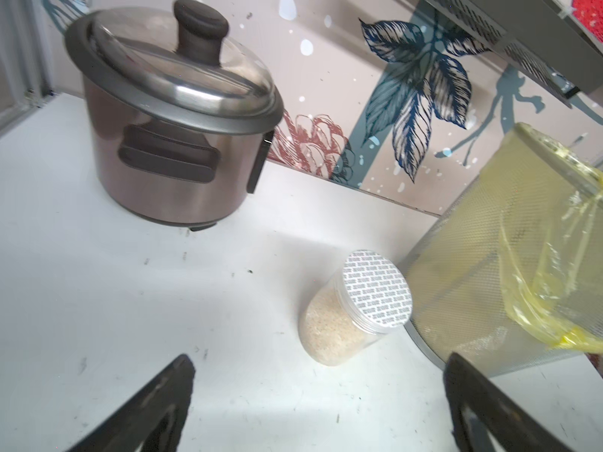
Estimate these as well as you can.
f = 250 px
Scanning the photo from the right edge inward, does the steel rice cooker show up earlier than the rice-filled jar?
no
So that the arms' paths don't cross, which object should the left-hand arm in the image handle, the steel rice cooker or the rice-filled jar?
the steel rice cooker
